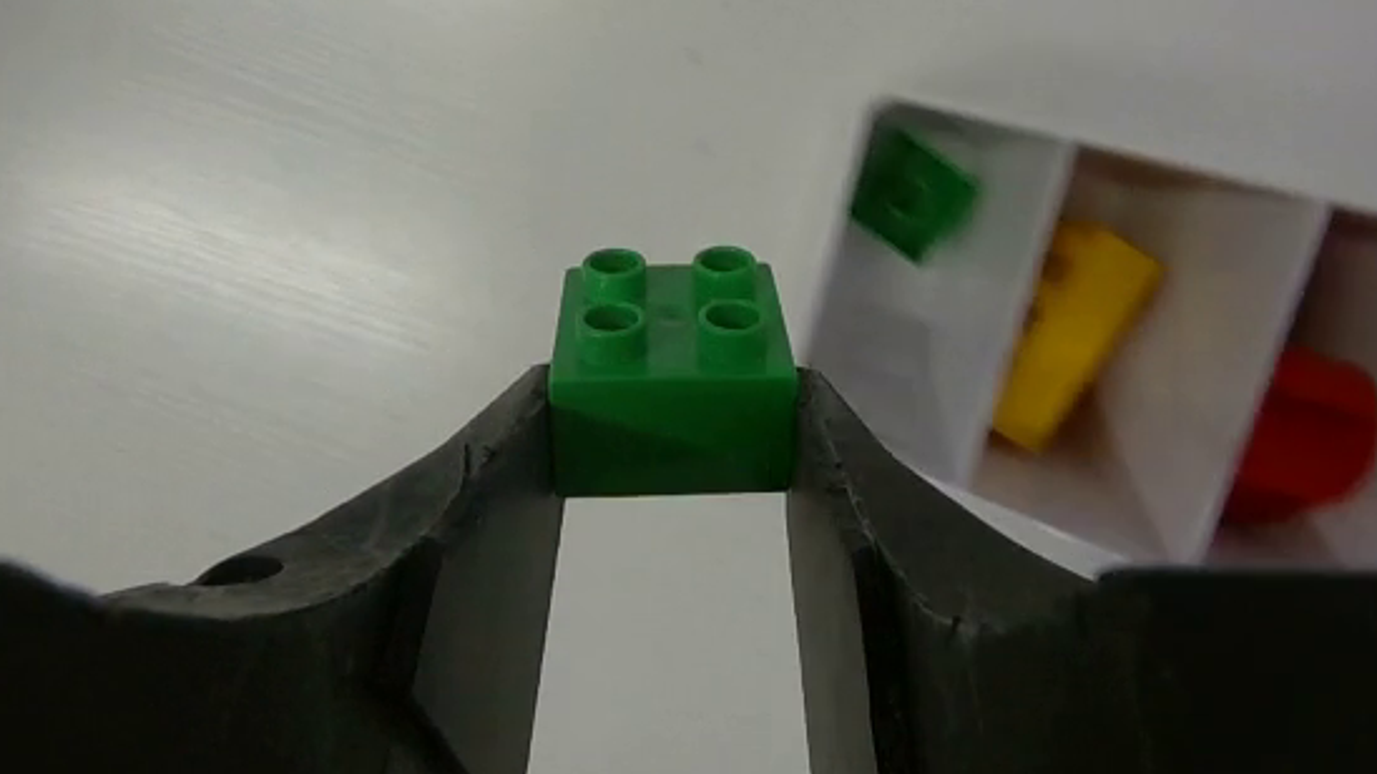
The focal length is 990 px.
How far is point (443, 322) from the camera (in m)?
0.34
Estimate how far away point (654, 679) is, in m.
0.37
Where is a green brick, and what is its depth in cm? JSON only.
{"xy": [913, 189], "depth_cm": 30.5}
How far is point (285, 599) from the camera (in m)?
0.07
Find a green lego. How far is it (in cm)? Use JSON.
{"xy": [674, 363], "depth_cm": 12.5}
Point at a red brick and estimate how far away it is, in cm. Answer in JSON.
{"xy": [1302, 430], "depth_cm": 24.0}
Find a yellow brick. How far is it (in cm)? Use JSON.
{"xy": [1074, 335], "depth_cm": 27.4}
